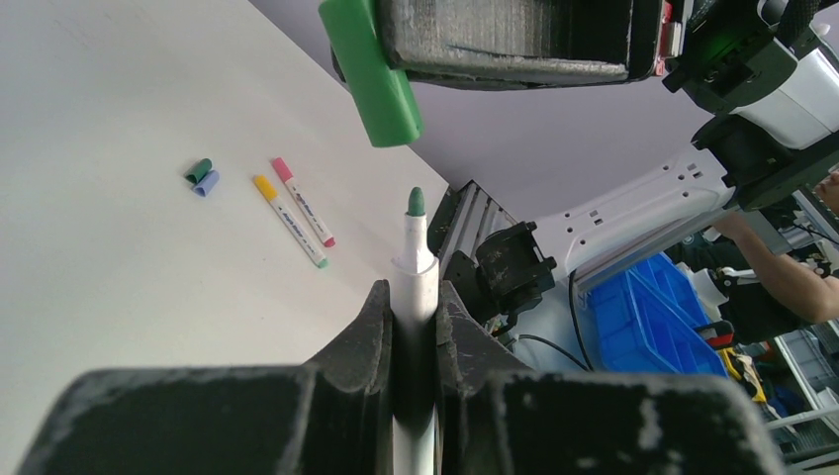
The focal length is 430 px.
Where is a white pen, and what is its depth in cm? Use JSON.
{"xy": [260, 180], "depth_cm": 46.0}
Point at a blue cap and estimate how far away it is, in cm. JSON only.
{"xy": [202, 188], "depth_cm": 40.7}
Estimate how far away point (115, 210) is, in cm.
34.9
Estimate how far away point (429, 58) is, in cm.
8.6
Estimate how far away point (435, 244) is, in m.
0.624
